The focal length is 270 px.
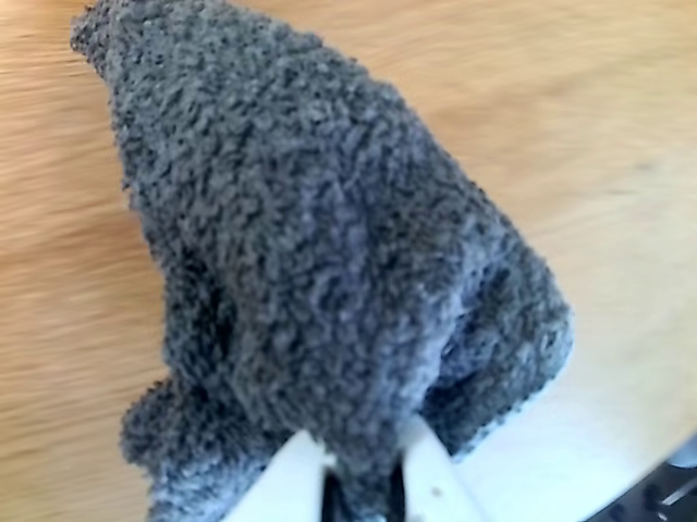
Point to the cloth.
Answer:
(328, 273)

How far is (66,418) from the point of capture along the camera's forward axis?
0.441 feet
